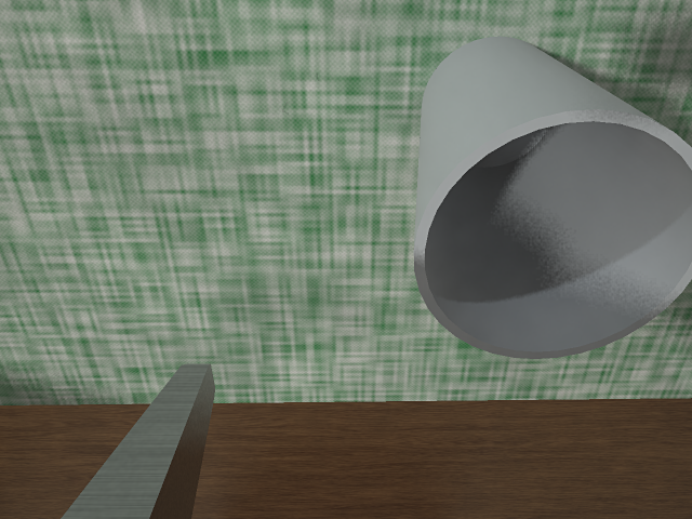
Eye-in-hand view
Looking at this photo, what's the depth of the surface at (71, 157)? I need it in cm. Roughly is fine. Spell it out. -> twenty-seven centimetres
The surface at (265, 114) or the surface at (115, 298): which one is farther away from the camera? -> the surface at (115, 298)
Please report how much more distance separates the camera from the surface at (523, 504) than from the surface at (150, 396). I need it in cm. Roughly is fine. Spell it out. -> one hundred ten centimetres
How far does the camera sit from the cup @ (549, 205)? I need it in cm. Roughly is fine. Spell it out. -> twenty-three centimetres
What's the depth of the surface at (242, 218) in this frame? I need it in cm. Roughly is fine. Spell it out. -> twenty-nine centimetres
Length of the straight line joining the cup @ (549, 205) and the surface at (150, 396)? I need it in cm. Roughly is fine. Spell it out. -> twenty-four centimetres
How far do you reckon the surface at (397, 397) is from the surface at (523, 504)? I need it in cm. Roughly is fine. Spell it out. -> one hundred twenty-six centimetres
